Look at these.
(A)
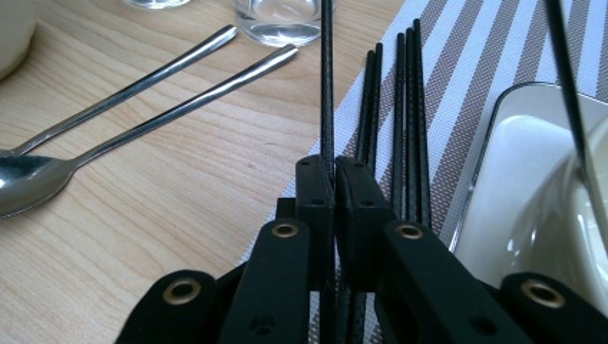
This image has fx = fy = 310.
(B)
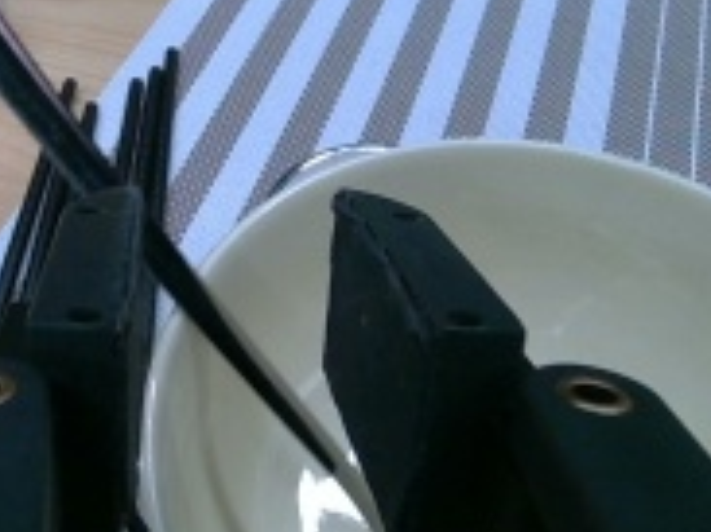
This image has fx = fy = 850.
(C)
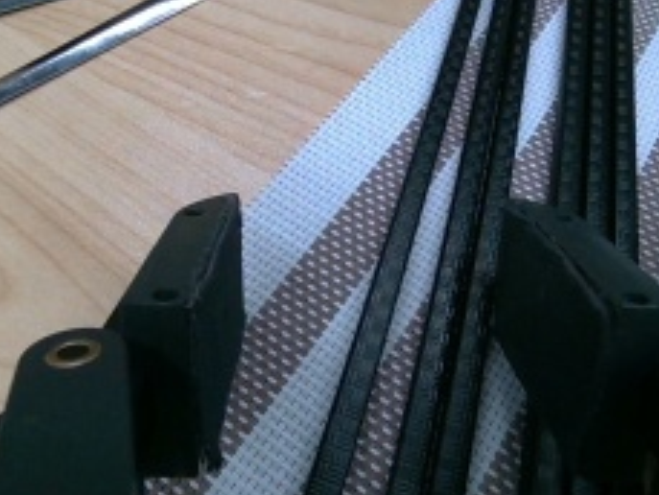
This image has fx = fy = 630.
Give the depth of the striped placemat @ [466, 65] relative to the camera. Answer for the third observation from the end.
about 19.0 cm
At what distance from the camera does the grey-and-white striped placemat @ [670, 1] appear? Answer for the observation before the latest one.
about 32.4 cm
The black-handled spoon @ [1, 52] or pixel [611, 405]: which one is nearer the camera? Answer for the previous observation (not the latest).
pixel [611, 405]
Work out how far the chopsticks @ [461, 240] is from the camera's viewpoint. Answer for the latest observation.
about 11.8 cm
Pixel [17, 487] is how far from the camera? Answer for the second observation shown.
about 5.7 cm
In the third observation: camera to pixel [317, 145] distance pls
about 12.9 cm
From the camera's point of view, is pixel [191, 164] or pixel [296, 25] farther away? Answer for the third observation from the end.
pixel [296, 25]
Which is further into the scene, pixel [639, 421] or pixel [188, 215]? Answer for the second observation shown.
pixel [188, 215]
